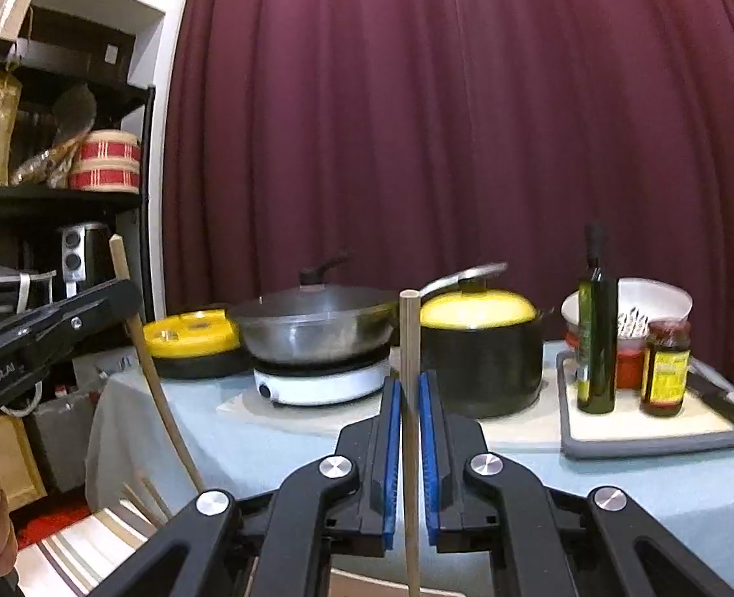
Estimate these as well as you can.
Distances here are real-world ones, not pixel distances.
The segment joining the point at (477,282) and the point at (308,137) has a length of 68.6 cm.
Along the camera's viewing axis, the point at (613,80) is 65.9 cm out.
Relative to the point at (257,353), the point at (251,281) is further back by 52.4 cm.
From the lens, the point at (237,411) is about 65.0 cm away.
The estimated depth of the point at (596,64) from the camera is 67.2 cm.
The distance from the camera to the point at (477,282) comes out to 60.5 cm.
